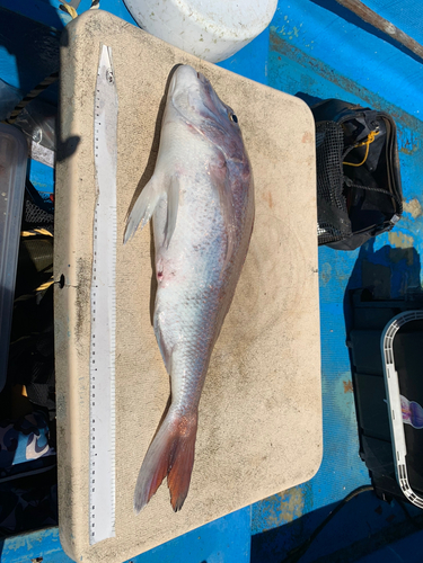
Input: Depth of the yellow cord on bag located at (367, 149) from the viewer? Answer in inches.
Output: 31.2 in.
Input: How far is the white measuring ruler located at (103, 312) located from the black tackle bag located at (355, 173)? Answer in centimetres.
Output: 59.5 cm.
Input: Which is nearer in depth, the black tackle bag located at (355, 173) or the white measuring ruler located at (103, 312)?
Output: The white measuring ruler.
